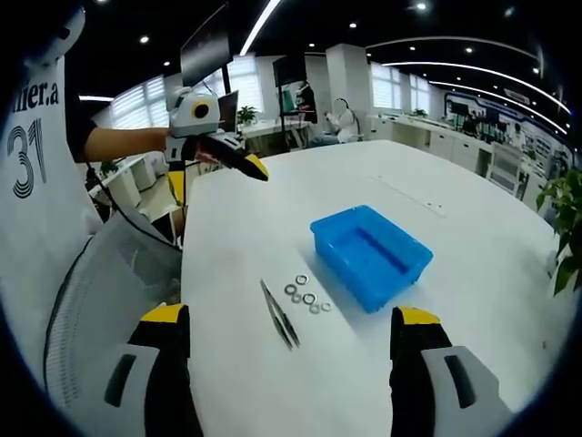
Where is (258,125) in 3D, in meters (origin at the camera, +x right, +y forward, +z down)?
(-0.509, 2.627, -1.483)

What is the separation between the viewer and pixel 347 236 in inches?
13.75

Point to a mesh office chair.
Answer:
(99, 290)

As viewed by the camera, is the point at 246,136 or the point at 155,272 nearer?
the point at 155,272

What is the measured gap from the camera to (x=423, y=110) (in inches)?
155.02

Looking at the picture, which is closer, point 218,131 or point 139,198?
point 218,131

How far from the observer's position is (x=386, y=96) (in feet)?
12.92

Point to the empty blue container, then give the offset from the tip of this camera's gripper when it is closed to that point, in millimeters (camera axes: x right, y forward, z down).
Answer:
[371, 252], offset (131, 182, -11)

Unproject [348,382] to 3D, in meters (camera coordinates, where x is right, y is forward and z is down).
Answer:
(0.061, 0.148, 0.172)

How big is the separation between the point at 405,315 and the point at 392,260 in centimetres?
22.8

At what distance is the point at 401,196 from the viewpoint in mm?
462

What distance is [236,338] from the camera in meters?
0.21

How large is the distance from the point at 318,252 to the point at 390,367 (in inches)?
8.42

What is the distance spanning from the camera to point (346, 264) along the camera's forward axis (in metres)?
0.24

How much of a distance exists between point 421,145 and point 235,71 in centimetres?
395.4

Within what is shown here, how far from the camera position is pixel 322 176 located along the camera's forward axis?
1.995 ft

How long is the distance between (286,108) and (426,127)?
2098 mm

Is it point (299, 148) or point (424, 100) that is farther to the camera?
point (424, 100)

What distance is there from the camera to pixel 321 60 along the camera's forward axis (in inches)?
133.97
